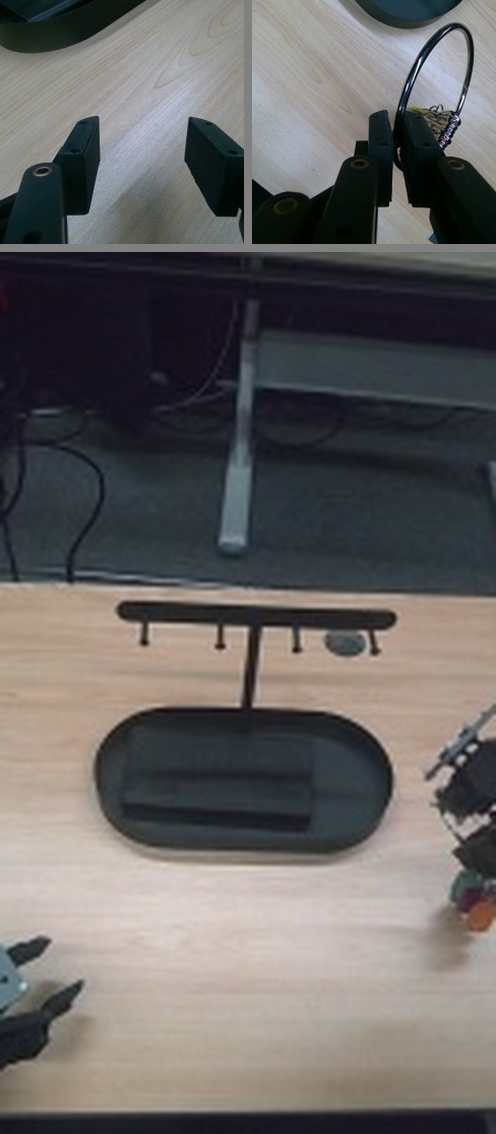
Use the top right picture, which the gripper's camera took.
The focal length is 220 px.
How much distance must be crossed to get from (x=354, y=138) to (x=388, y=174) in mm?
189

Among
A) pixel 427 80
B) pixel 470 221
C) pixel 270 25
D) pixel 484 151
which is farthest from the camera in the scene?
pixel 484 151

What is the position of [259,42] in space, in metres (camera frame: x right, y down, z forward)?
(-0.125, -0.087, 0.242)

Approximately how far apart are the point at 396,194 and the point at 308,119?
5.77 inches

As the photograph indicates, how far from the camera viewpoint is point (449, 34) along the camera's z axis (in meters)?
0.273

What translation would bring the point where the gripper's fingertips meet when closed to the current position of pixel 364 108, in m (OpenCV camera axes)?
(-0.022, -0.023, 0.155)

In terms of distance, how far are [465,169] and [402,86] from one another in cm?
21.0

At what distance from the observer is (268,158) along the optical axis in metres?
0.257

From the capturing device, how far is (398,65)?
0.268 metres

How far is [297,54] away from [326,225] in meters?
0.235

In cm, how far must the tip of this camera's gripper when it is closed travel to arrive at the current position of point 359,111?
15.8

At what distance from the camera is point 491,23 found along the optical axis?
281 mm

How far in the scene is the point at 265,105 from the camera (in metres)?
0.250

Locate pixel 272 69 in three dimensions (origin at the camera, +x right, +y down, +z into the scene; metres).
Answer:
(-0.113, -0.058, 0.247)

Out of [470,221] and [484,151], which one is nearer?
[470,221]

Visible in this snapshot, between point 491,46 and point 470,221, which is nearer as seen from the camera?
point 470,221

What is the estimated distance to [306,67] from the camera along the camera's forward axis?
25.2cm

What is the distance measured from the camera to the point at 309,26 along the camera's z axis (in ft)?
0.812

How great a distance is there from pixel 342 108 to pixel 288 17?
11.5 cm

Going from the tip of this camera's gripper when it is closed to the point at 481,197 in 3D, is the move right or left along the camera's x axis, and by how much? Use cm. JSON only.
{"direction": "right", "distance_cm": 1.8}

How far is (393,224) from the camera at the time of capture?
0.955ft

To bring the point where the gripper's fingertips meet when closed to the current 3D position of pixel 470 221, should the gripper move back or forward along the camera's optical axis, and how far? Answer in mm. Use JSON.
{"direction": "back", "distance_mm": 63}

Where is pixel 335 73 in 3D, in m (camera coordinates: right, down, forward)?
(-0.044, -0.056, 0.258)

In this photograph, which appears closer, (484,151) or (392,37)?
(392,37)

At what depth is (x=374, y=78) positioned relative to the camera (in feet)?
0.871

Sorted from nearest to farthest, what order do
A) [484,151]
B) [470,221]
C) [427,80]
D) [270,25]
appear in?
[470,221] → [270,25] → [427,80] → [484,151]

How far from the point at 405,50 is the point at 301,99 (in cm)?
13.8
